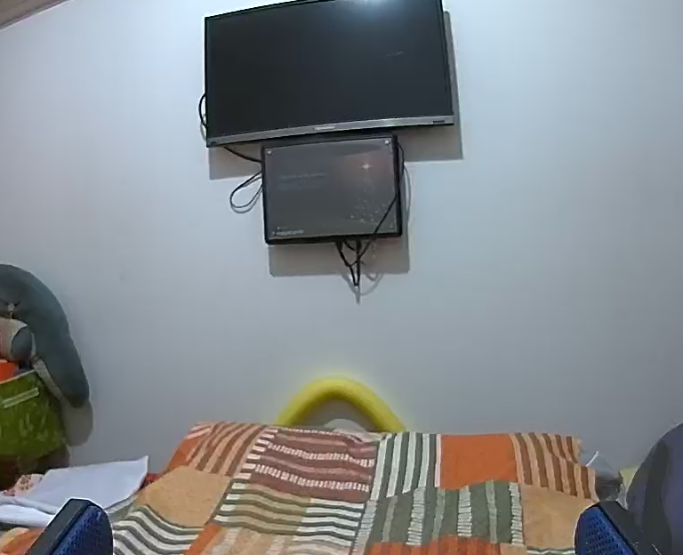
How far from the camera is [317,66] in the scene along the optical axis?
153.9 cm

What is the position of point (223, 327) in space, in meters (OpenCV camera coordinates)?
(-0.369, 0.153, 1.697)

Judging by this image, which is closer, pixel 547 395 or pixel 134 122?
pixel 547 395

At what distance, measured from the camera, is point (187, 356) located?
1721 mm

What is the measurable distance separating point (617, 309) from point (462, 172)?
61.1cm

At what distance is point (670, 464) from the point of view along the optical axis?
51.31 inches

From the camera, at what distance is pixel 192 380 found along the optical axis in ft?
5.652

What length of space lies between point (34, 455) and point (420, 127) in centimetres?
162.1

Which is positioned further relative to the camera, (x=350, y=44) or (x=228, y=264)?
(x=228, y=264)

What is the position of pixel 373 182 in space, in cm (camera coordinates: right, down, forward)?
(8.7, -26.5, 152.1)

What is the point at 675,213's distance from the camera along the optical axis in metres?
1.447

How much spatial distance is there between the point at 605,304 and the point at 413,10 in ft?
3.382

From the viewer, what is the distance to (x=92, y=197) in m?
1.754

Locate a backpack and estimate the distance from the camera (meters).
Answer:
(679, 486), 1.247 meters

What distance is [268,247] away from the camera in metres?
1.662

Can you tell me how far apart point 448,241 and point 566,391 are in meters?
0.574

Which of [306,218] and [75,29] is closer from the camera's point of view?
[306,218]

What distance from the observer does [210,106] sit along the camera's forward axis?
5.236 ft
